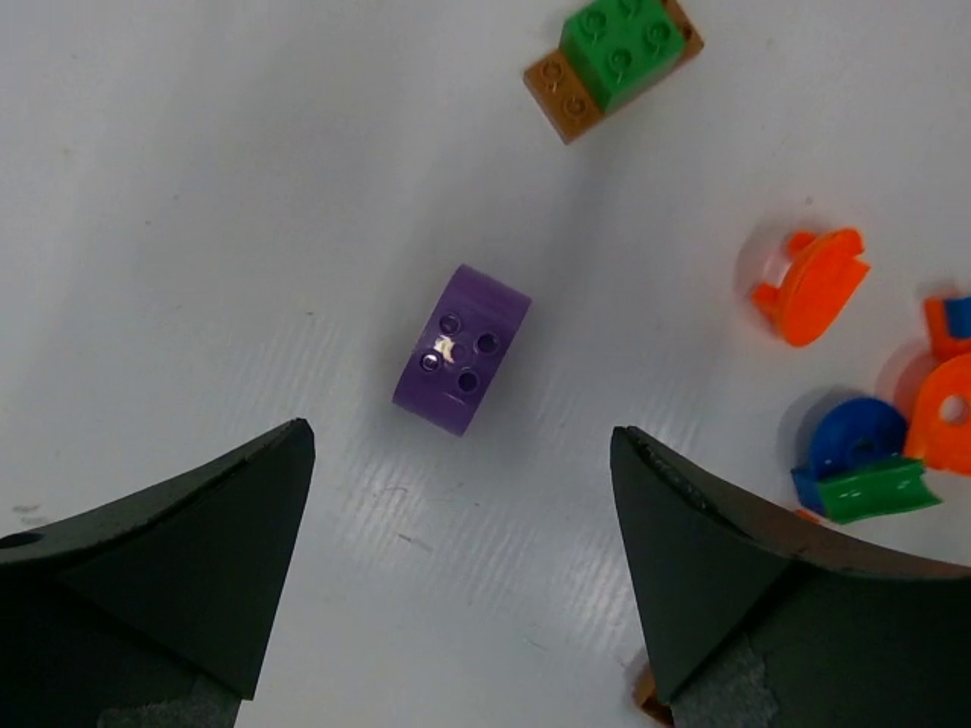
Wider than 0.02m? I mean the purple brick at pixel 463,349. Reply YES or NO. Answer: YES
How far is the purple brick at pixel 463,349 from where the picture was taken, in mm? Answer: Somewhere near 222mm.
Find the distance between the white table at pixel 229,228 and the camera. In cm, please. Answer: About 24.0cm from the camera.
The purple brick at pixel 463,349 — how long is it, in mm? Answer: Maybe 61mm.
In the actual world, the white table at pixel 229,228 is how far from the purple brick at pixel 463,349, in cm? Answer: approx 10.9cm
